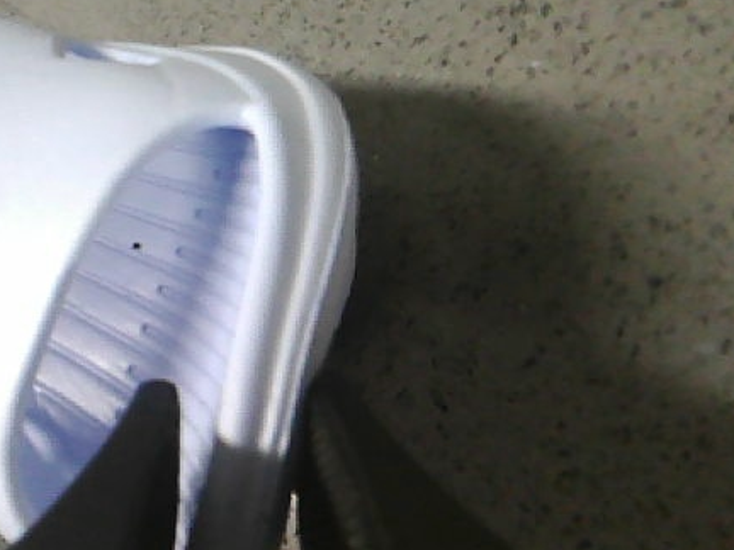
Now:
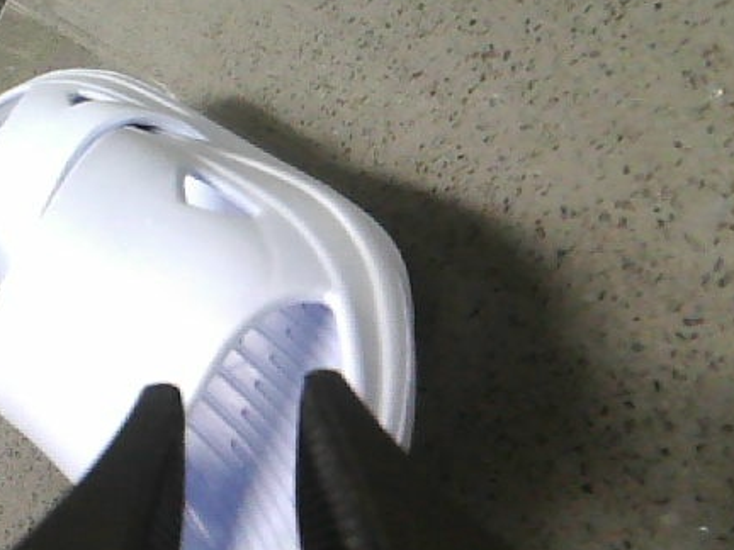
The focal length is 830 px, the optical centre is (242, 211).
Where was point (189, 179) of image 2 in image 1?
moved
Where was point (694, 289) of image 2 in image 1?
out of view
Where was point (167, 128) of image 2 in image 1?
moved
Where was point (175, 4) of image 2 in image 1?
out of view
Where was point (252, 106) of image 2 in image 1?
hidden
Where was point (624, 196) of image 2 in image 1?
out of view
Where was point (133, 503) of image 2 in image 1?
on the gripper
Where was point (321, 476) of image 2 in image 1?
on the gripper
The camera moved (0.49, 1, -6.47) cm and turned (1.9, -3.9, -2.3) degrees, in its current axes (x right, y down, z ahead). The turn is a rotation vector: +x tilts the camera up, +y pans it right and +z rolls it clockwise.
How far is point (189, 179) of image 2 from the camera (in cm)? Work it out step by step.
Match in image 1: it moved, so can't triangulate
Depth ≈ 23.1 cm
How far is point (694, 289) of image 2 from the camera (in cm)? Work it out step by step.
Match in image 1: out of view, so can't triangulate
Depth ≈ 18.7 cm
